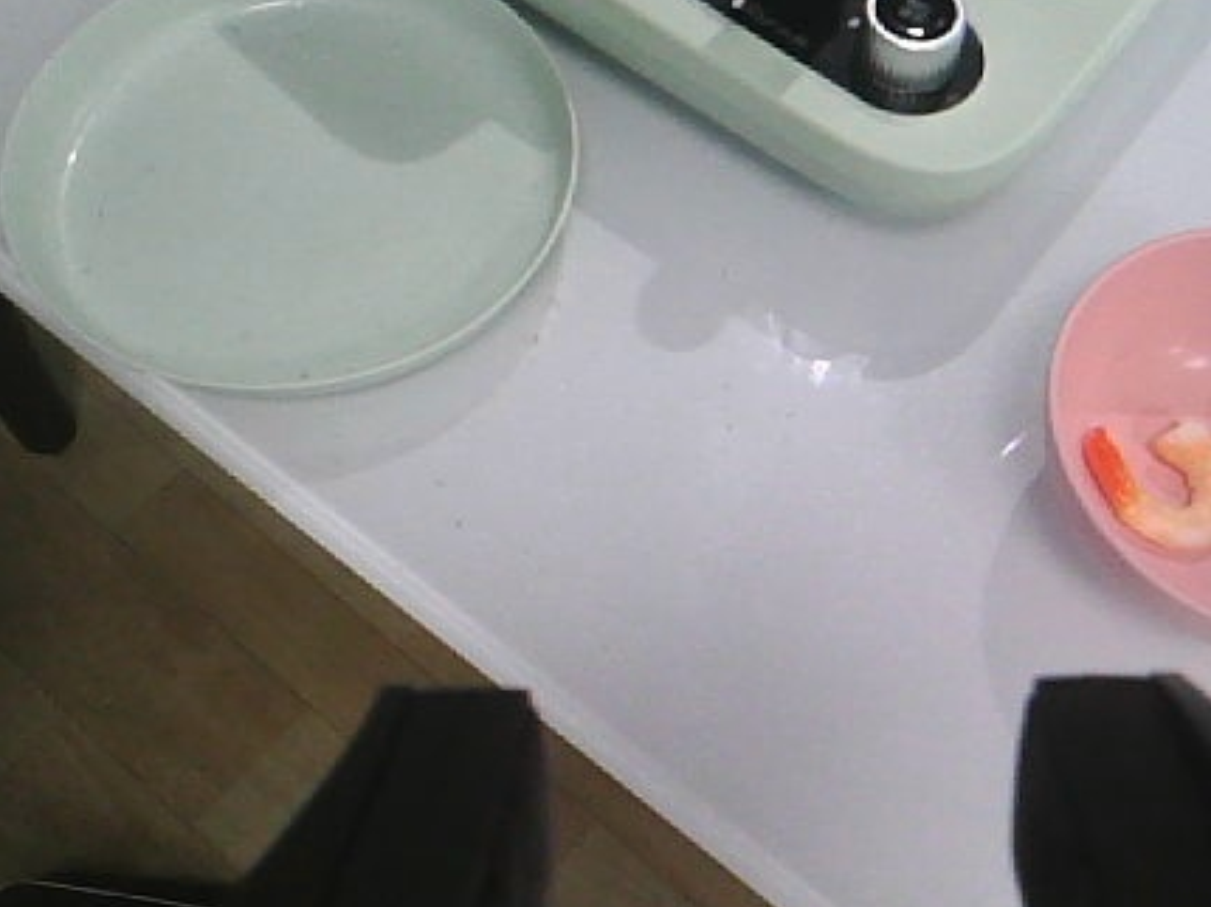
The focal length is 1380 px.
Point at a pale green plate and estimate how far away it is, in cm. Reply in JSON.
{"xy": [291, 167], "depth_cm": 47.5}
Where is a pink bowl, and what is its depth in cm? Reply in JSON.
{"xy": [1198, 316], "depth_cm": 43.9}
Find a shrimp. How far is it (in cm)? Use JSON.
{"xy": [1198, 525], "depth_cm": 42.7}
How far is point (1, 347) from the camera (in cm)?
109.7
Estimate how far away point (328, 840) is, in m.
0.089
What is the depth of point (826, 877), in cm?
38.4
